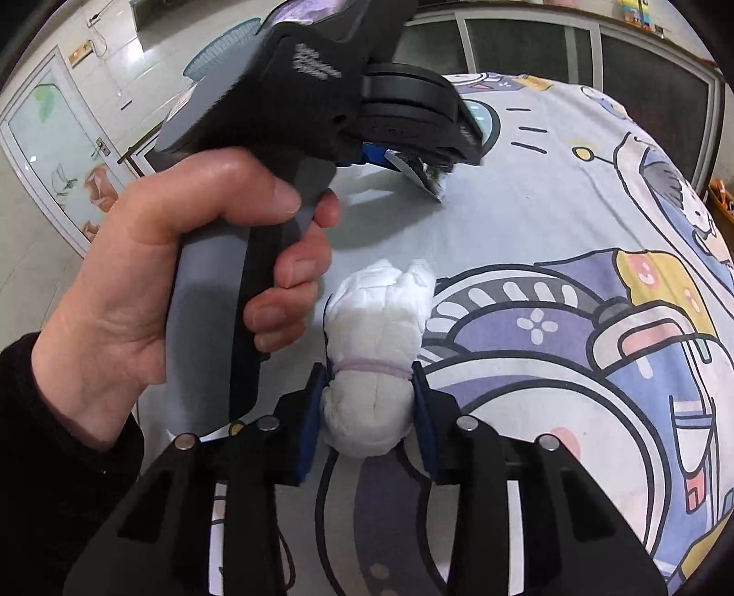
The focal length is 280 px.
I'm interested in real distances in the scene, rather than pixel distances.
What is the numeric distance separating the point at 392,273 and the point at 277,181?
0.222ft

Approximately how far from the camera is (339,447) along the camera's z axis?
0.098 m

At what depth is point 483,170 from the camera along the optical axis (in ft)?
0.629

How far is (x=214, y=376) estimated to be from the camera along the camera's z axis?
8.5 centimetres

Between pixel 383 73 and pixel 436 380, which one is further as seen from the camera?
pixel 436 380

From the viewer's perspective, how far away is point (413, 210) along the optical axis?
18.6 cm

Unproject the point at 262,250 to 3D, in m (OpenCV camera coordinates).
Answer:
(-0.036, -0.016, 0.091)

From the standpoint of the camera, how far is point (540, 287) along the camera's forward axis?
125 mm

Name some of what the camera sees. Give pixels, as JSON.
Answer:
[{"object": "glazed door", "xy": [55, 151]}]

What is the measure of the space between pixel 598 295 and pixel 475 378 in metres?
0.082

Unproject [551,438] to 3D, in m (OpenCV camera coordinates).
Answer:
(0.057, 0.044, 0.065)

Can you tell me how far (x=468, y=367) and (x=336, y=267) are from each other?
99 millimetres

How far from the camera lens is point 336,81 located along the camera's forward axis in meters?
0.058

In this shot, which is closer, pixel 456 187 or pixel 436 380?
pixel 436 380

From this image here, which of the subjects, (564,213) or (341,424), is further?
(564,213)

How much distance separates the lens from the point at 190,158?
0.062 m

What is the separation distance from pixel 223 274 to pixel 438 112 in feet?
0.285

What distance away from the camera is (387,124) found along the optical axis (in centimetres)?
7.5
